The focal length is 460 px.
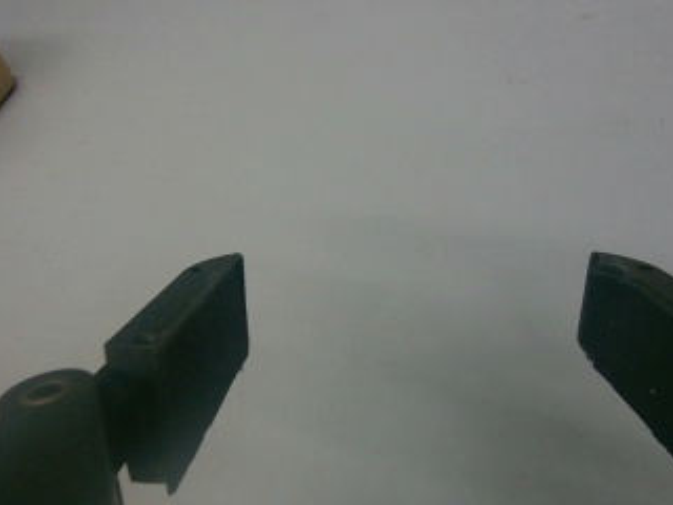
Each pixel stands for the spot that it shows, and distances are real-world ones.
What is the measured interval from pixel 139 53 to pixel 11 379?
213 millimetres

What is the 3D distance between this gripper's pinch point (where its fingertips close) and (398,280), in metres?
0.06

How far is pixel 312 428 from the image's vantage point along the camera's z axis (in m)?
0.15

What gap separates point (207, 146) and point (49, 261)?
93 mm

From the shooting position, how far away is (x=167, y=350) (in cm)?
6.7

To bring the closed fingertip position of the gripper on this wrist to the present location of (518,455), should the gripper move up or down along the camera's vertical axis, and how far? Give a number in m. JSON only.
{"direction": "down", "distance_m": 0.052}

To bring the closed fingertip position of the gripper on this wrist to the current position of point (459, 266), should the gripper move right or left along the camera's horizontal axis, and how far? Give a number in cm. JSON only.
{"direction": "right", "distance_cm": 2.7}

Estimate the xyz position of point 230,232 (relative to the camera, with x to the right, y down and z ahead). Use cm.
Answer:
(-4.6, -0.9, 20.3)

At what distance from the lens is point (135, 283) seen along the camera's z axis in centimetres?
20.5

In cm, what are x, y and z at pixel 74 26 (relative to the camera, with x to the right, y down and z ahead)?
(-19.7, -17.1, 36.0)

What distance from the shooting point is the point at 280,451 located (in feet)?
0.49

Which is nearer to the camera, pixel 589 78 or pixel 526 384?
pixel 526 384

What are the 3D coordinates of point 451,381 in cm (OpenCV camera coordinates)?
(3.6, 4.1, 14.2)

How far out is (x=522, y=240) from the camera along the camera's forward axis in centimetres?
15.8

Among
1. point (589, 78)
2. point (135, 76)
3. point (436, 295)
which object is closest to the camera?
point (436, 295)

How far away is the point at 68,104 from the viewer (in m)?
0.30

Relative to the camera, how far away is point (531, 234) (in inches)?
6.22

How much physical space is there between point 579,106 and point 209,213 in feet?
0.54

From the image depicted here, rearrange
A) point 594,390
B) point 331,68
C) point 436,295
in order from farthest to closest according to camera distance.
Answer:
point 331,68, point 436,295, point 594,390

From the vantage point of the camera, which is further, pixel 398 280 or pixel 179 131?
pixel 179 131

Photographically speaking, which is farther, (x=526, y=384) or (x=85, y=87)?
(x=85, y=87)

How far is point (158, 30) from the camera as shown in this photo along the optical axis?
0.32m

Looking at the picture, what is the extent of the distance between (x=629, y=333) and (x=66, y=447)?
0.283 feet

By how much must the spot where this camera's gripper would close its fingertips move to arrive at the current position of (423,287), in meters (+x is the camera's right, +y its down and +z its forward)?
(0.014, 0.006, 0.050)

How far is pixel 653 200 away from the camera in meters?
0.15

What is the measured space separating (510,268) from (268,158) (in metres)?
0.12

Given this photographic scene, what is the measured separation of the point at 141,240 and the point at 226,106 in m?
0.09
